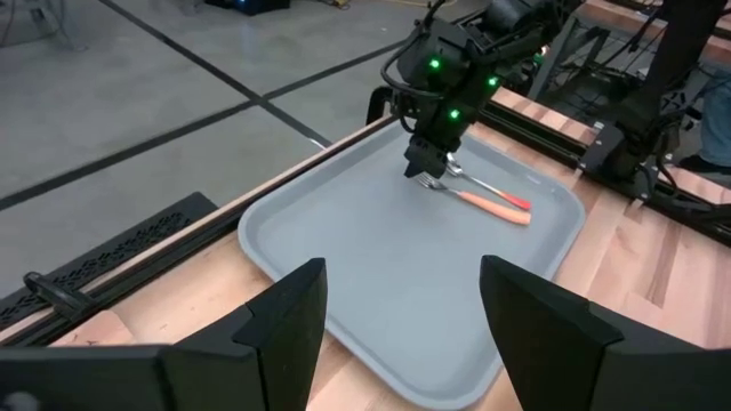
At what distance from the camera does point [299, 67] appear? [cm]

About 262.9 cm

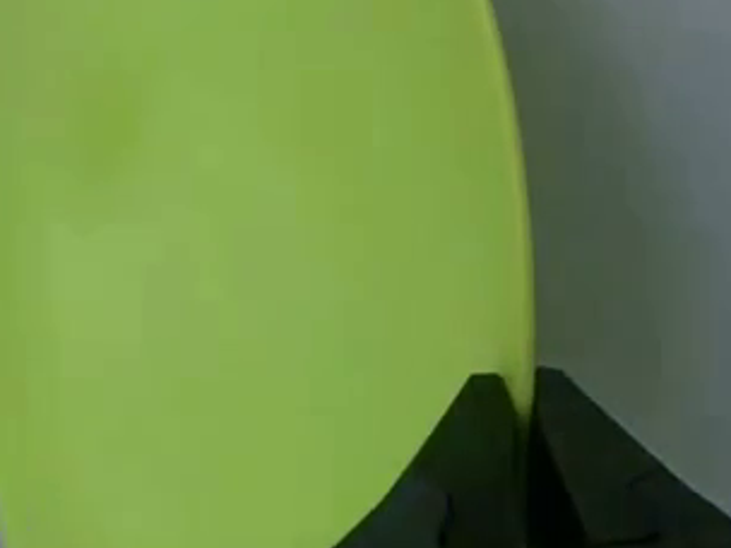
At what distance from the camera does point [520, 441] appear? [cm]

About 8.6 cm

